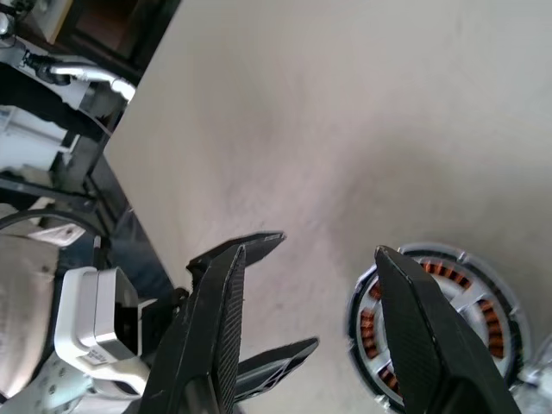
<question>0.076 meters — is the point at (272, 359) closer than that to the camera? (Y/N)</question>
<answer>N</answer>
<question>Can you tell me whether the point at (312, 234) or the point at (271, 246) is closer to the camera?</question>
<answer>the point at (271, 246)</answer>
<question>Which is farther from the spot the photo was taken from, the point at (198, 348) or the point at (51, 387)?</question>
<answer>the point at (51, 387)</answer>
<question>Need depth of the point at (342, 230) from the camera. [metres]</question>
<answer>0.258 meters</answer>
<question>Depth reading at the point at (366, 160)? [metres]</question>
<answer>0.260 meters</answer>
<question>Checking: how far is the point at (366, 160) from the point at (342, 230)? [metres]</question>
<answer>0.057 meters</answer>
